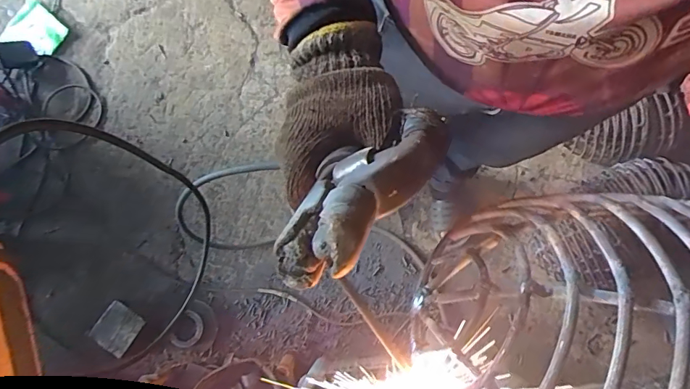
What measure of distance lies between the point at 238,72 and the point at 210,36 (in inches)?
5.98

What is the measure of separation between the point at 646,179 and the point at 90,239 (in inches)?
54.69

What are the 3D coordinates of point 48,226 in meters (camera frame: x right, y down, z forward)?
(-0.773, 0.084, 1.154)

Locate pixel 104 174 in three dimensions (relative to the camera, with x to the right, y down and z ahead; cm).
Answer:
(-66.6, -5.5, 122.5)

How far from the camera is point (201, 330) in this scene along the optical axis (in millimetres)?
1075

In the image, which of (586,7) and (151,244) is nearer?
(586,7)

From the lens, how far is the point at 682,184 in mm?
1058

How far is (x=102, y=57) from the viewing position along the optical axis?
129.4cm

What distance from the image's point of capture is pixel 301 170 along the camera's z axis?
284 millimetres

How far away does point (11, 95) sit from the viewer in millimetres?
1235

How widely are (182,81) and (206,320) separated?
669mm

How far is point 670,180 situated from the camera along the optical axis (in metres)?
1.044

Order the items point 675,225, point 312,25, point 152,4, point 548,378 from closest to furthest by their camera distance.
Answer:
point 548,378 < point 675,225 < point 312,25 < point 152,4

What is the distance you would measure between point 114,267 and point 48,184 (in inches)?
11.39

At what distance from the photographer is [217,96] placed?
1.255 metres

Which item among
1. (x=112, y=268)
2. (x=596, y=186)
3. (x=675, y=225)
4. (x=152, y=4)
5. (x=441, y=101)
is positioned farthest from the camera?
(x=152, y=4)

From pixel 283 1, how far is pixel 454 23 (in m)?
0.129

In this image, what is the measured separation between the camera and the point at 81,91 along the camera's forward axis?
1.268 m

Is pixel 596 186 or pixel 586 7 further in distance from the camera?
pixel 596 186

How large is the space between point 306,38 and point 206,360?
3.064 ft

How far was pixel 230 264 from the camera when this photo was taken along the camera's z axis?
113.8cm

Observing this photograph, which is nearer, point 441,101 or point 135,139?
point 441,101

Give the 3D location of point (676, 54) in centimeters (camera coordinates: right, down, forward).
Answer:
(17.7, -7.4, 23.7)
